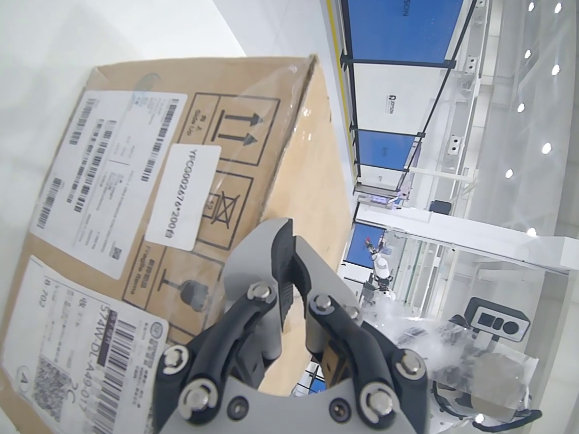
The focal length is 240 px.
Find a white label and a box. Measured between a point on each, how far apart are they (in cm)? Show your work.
White label: at (98, 188), depth ~ 13.0 cm
Box: at (175, 157), depth ~ 11.9 cm
Offset in the image plane ~ 5.1 cm
Depth offset = 13.0 - 11.9 = 1.1 cm
Straight-line distance = sqrt(offset in the image plane**2 + depth offset**2) = sqrt(5.1**2 + 1.1**2) = 5.2 cm
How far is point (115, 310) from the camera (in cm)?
11.3
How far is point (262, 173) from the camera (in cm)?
10.6
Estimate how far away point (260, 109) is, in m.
0.11
